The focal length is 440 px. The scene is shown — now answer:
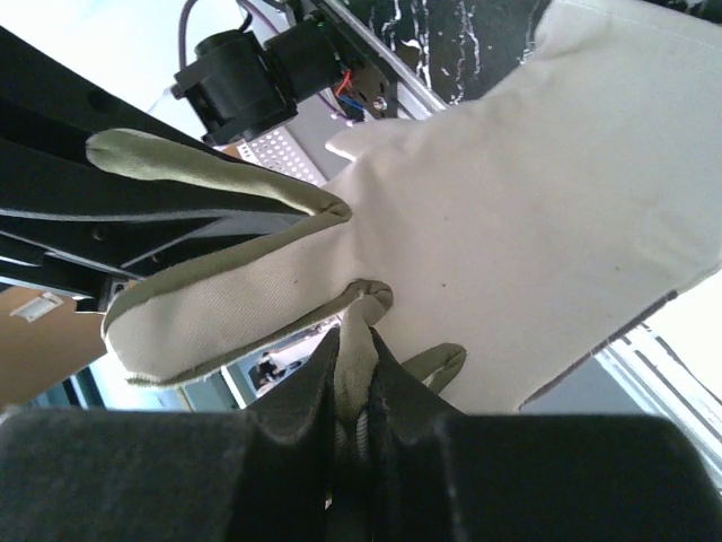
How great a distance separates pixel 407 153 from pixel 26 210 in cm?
13.5

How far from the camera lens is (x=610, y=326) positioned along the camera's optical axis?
164mm

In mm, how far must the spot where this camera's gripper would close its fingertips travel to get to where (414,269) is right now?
41

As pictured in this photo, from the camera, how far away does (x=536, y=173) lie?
184 millimetres

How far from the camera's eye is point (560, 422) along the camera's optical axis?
33 mm

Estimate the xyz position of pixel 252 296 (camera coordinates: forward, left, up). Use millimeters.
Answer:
(133, 33, -6)

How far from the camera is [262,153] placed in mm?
860

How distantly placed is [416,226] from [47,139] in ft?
0.418

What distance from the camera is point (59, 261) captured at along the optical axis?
0.545ft

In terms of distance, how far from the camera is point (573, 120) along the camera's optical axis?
0.185 m

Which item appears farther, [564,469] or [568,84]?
[568,84]

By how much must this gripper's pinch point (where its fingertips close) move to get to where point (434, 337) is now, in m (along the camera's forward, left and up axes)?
(0.019, -0.030, -0.004)

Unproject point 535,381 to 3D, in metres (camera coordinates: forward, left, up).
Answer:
(0.165, -0.065, -0.039)

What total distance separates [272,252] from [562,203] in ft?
0.388

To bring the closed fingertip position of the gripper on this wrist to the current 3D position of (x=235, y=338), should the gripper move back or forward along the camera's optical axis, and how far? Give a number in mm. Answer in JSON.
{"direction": "back", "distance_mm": 20}

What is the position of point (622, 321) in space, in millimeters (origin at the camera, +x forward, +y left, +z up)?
(164, -97, -17)

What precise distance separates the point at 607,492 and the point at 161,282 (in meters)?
0.117

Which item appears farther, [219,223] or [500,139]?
[500,139]

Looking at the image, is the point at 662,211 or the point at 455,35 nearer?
the point at 662,211

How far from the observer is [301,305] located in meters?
0.139

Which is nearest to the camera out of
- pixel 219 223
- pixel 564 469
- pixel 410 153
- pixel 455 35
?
pixel 564 469

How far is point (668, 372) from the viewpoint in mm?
282

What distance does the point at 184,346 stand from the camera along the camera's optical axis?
0.124m

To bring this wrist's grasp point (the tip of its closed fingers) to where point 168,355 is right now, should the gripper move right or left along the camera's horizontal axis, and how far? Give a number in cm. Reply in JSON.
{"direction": "left", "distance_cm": 5.1}

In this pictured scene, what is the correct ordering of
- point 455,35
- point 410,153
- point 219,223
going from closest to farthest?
point 219,223
point 410,153
point 455,35

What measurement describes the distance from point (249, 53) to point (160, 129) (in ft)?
0.894
